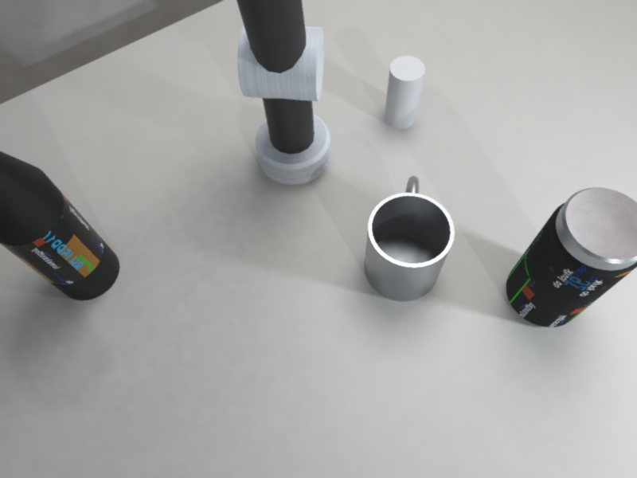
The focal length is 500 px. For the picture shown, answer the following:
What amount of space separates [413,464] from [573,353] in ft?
0.568

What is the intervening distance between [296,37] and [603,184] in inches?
14.13

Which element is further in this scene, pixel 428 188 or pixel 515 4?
pixel 515 4

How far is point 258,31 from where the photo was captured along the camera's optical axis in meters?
0.368

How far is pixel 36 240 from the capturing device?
38.5 cm

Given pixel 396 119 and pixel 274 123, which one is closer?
pixel 274 123

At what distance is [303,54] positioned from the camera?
40.9cm

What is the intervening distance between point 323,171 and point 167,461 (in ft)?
1.030

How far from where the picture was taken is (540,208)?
0.515 meters

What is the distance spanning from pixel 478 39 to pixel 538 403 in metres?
0.444

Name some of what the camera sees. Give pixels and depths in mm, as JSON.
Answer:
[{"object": "mug", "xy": [408, 241], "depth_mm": 497}, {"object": "jar", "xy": [575, 257], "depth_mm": 354}, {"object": "cylinder", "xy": [404, 91], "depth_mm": 520}]

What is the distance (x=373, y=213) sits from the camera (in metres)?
0.430

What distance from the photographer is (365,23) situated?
2.153ft

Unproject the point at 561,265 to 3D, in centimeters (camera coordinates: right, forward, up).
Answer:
(17.8, 36.7, -1.9)

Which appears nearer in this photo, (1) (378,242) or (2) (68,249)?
(2) (68,249)

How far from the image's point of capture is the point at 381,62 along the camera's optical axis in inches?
24.47

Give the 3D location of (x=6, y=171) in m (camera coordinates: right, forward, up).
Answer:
(-0.216, 0.347, 0.047)

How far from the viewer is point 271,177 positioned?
0.536m
